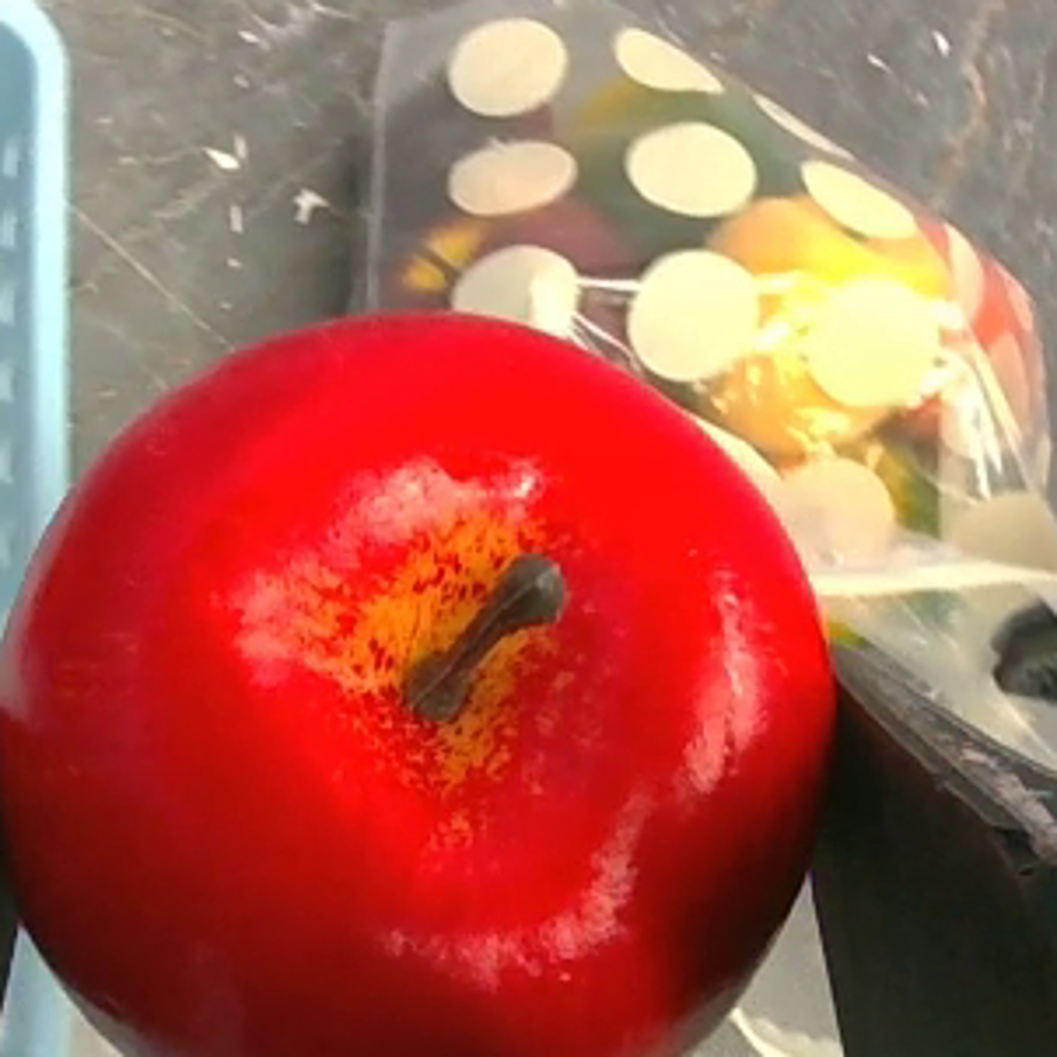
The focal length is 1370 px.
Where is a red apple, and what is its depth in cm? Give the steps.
Pixel: (411, 722)
Endpoints: (63, 508), (753, 968)
Size in the image = sqrt((753 - 63)^2 + (968 - 508)^2) = 829 px
Actual size: about 7.0 cm
Depth = focal length * actual size / size in the image = 1370 * 7.0 / 829 = 11.6 cm
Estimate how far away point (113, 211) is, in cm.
33.5
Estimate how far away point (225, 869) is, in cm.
10.1
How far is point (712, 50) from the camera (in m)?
0.470
